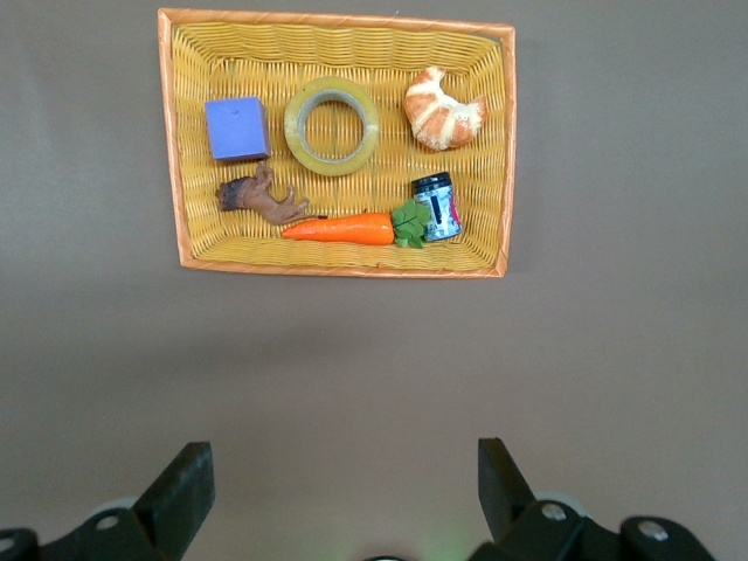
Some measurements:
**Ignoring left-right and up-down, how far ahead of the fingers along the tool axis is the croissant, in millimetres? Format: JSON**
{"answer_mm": 389}

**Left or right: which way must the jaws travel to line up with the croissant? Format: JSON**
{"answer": "right"}

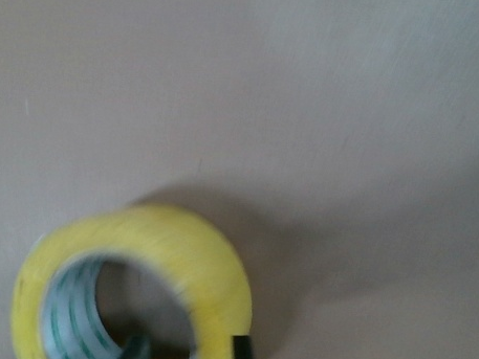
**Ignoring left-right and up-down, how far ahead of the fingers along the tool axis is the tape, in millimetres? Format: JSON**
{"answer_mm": 29}

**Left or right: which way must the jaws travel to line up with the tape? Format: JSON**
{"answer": "left"}

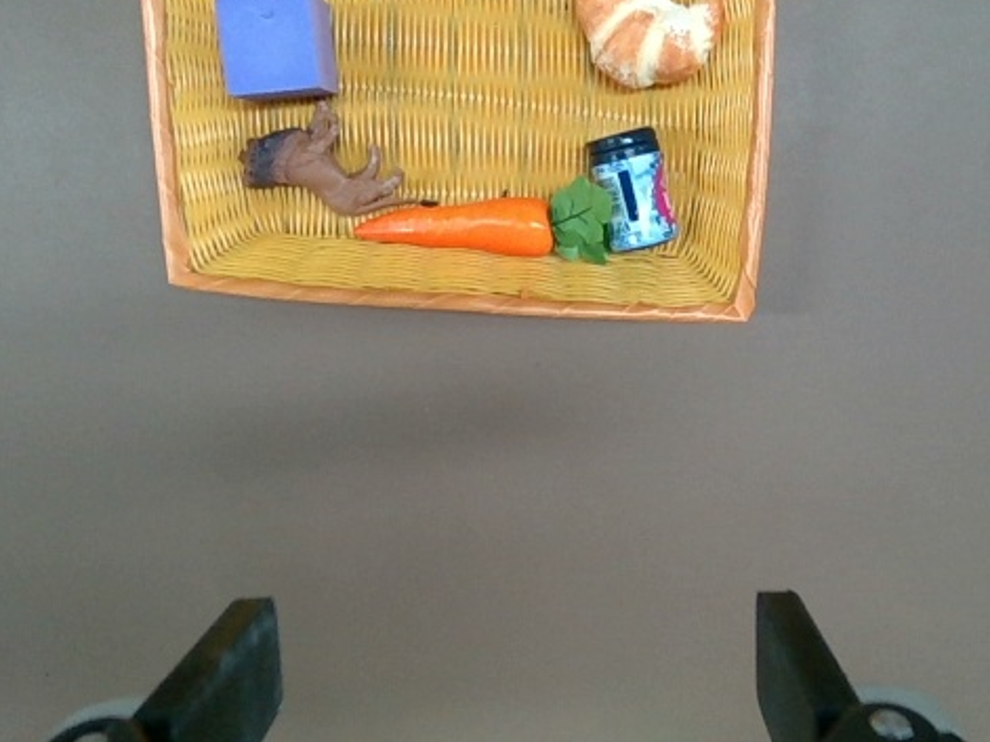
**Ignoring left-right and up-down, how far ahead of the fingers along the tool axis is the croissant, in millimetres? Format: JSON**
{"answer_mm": 383}

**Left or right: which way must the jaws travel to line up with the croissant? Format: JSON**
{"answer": "right"}

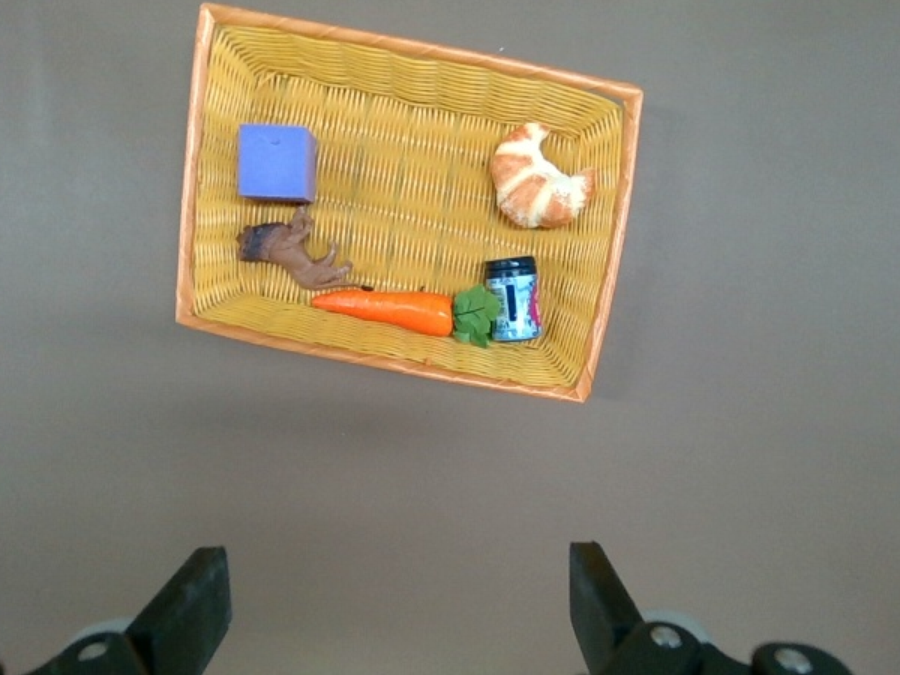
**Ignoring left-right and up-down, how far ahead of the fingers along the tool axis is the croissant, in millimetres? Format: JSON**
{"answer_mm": 382}

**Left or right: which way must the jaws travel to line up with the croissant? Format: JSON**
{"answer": "right"}

